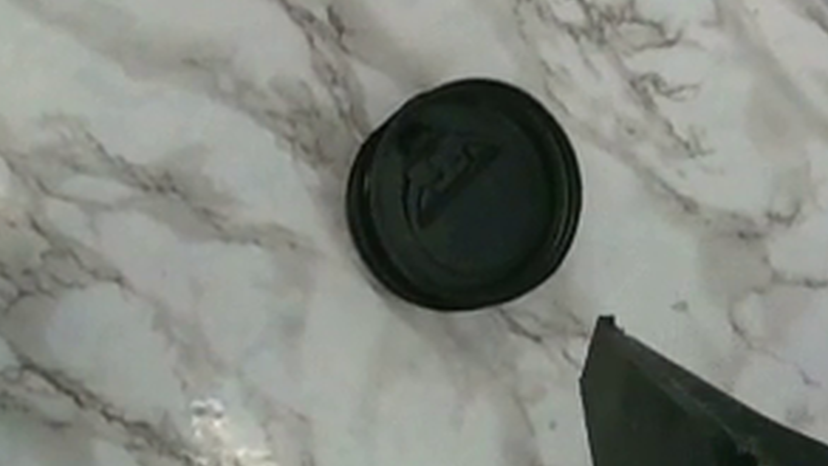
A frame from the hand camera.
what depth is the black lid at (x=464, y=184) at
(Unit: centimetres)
Roughly 45.9 centimetres.
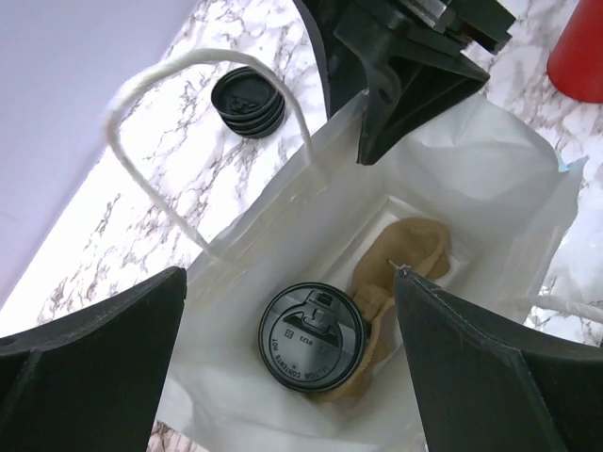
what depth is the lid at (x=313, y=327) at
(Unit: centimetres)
Roughly 29.7 centimetres.
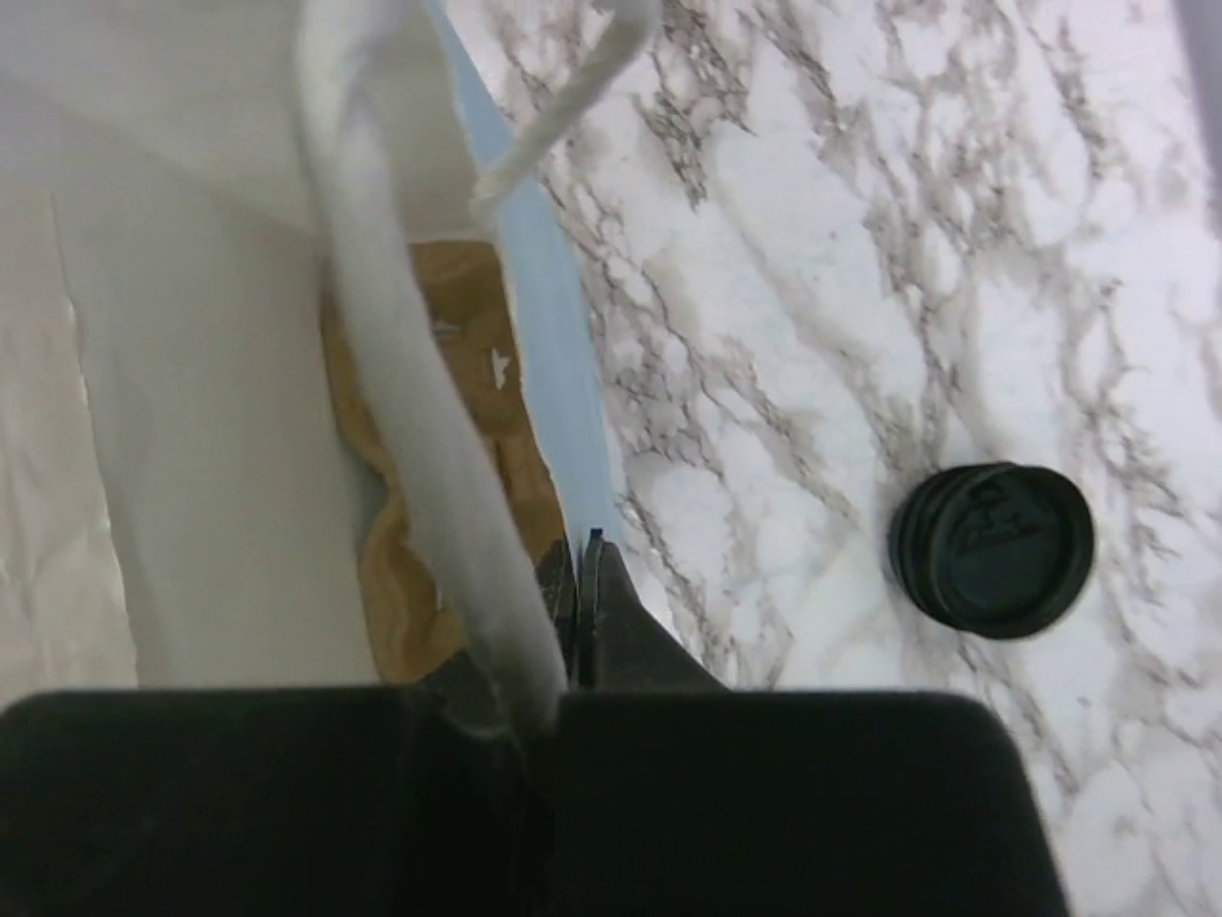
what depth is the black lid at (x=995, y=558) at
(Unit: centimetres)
Roughly 39.1 centimetres.
